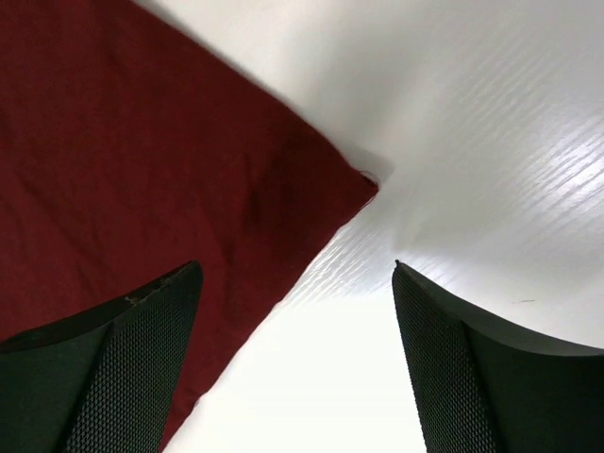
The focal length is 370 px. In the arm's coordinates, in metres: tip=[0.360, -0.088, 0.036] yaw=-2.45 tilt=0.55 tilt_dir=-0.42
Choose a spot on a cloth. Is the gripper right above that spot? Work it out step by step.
Cloth: pixel (147, 160)
Where the gripper would land: (310, 248)
Gap right in the picture ≈ -0.077 m
Gap up in the picture ≈ 0.037 m
Picture right, in the arm's axes = (cos(yaw), sin(yaw)) = (cos(-2.45), sin(-2.45)) = (-0.770, -0.638)
Picture up, in the arm's axes = (-sin(yaw), cos(yaw)) = (0.638, -0.770)
Move = gap right × picture right + gap up × picture up = -0.077 × (-0.770, -0.638) + 0.037 × (0.638, -0.770) = (0.083, 0.021) m
Goal = tip + move = (0.360, -0.088) + (0.083, 0.021) = (0.443, -0.067) m
Length of the move = √(0.083² + 0.021²) = 0.086 m
Lined up (within 0.02 m)? 0.086 ≥ 0.02, so no
